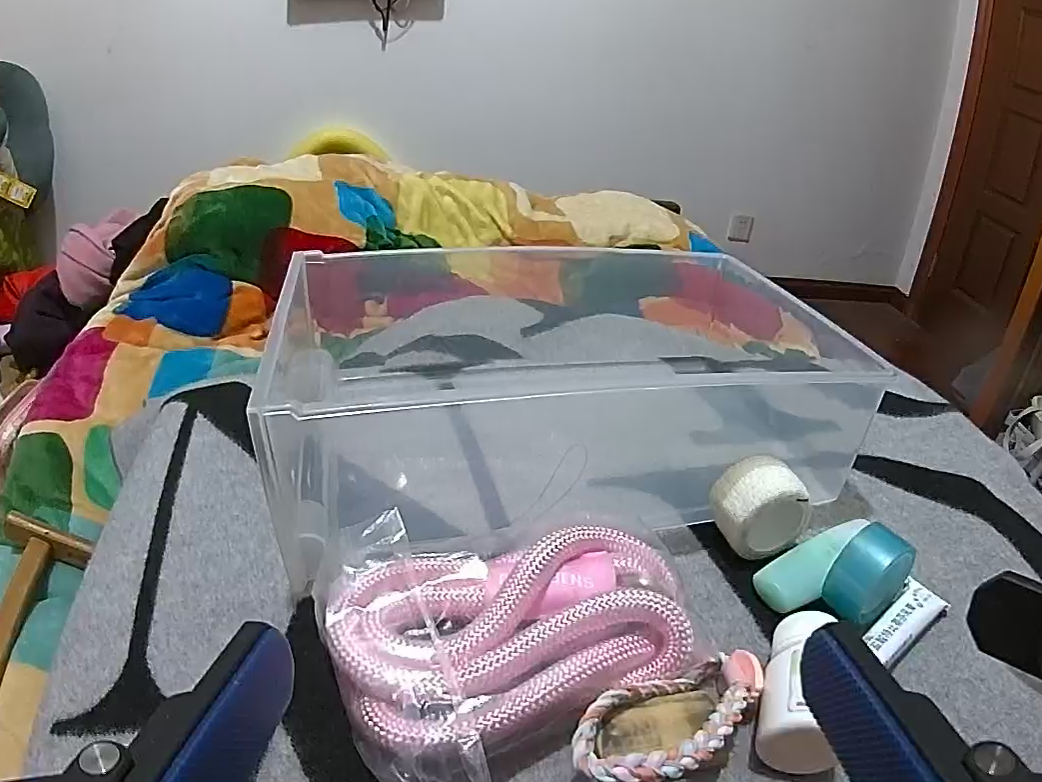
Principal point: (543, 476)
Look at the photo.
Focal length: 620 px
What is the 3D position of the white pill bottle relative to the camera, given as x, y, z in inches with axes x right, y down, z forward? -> (2.6, 2.8, 6.0)
